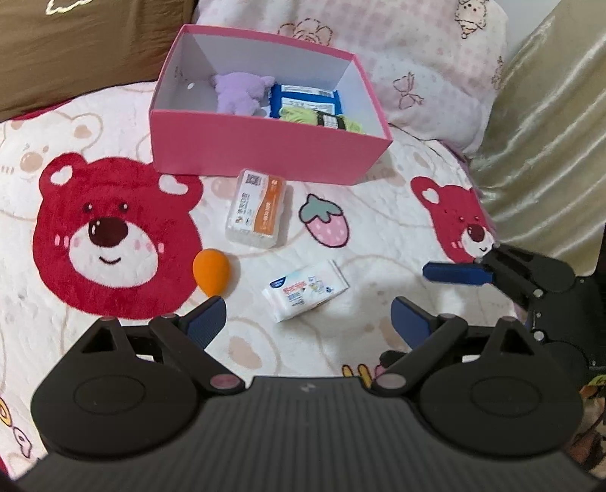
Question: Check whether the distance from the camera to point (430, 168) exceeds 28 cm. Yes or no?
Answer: Yes.

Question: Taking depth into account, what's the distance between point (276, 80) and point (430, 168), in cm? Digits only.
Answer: 32.6

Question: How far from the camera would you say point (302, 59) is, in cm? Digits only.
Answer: 39.8

